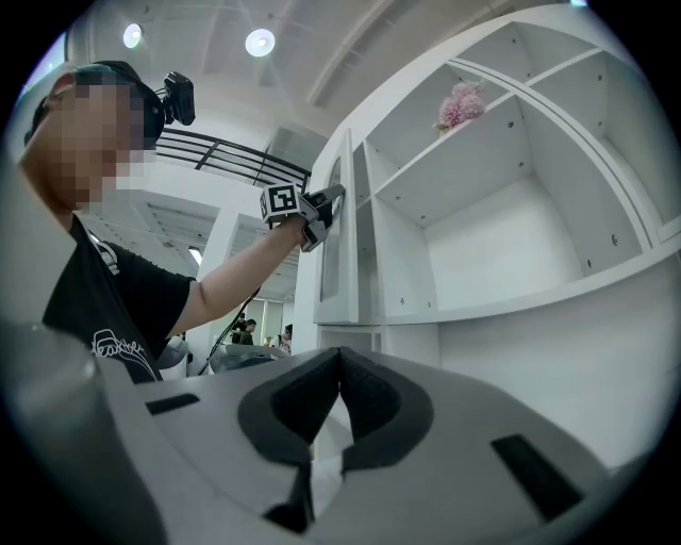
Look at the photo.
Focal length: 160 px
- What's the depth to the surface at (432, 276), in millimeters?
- 447 millimeters.
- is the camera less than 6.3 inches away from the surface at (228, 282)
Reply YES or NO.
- NO.
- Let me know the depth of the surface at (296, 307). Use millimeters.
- 1539 millimeters.
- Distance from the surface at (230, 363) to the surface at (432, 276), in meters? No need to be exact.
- 0.94 meters.
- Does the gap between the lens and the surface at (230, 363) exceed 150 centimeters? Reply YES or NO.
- NO.
